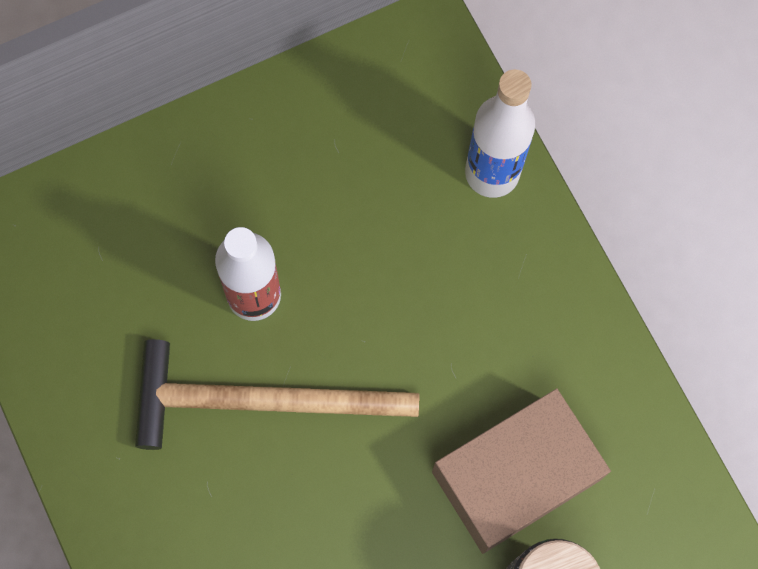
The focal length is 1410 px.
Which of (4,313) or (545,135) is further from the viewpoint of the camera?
(545,135)

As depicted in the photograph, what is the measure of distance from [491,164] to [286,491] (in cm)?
39.4

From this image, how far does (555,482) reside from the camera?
4.527ft

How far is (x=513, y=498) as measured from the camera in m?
1.375

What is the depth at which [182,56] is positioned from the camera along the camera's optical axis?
147.5 centimetres

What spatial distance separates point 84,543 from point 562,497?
0.481m

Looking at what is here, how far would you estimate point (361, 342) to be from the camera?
1.487 metres

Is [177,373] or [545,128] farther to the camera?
[545,128]

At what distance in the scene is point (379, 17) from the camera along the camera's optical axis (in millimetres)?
1591

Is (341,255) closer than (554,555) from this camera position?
No

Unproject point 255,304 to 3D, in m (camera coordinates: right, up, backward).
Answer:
(-0.126, -0.021, -1.432)

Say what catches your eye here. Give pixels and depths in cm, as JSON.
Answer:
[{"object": "bottle", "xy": [248, 274], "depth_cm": 135.6}, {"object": "hammer", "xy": [247, 398], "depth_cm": 144.2}]

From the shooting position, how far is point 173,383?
4.827ft

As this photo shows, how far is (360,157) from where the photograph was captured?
1544mm

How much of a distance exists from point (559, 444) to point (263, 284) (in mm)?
330

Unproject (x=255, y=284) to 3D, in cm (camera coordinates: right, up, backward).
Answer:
(-11.9, 0.0, -137.0)

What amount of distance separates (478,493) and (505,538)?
0.062 metres

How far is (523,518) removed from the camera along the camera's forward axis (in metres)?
1.370
